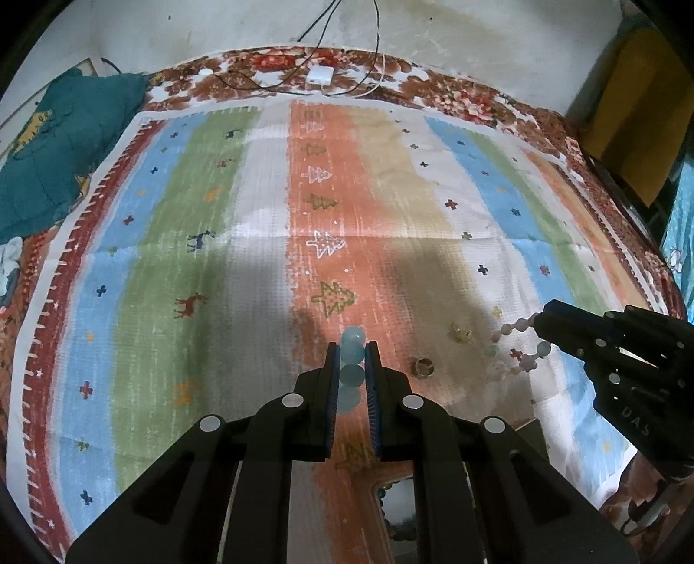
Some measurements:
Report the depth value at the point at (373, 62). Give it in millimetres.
617 mm

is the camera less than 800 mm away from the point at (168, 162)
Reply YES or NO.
YES

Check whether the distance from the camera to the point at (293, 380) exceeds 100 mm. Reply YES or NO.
YES

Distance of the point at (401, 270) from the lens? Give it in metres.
0.286 m

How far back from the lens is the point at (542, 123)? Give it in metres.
0.709 m

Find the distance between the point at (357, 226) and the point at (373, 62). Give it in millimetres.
706 mm

